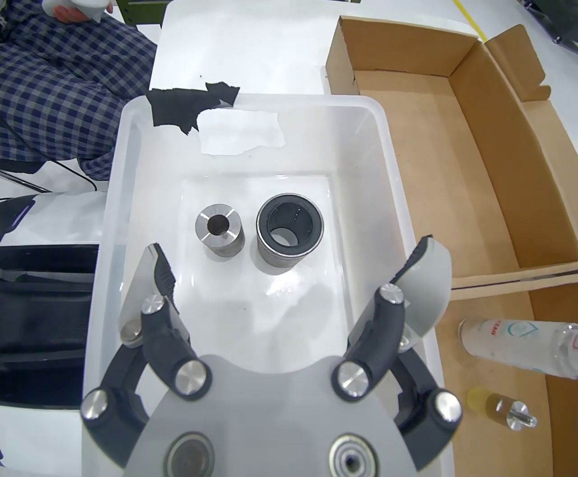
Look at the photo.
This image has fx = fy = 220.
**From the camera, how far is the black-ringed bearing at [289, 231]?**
224 mm

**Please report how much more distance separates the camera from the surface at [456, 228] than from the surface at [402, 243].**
108 mm

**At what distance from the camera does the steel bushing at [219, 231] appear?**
185 mm

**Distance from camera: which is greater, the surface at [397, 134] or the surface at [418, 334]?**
the surface at [397, 134]

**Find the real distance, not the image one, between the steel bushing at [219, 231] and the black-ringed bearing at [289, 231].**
72 mm

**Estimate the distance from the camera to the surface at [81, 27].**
370 mm

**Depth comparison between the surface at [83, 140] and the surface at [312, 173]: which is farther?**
the surface at [83, 140]

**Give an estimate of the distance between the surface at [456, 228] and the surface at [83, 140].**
607 mm

